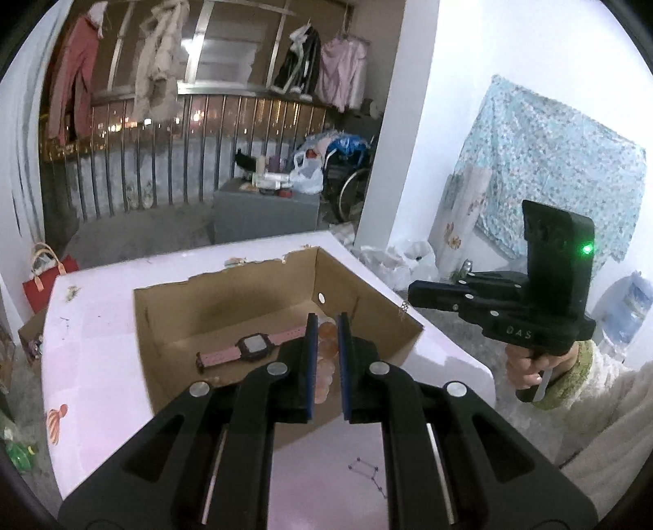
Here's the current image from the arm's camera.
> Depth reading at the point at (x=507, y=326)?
0.4 feet
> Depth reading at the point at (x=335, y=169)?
5.7 feet
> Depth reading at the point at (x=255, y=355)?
1.1 feet
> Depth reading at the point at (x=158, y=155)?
5.3 feet
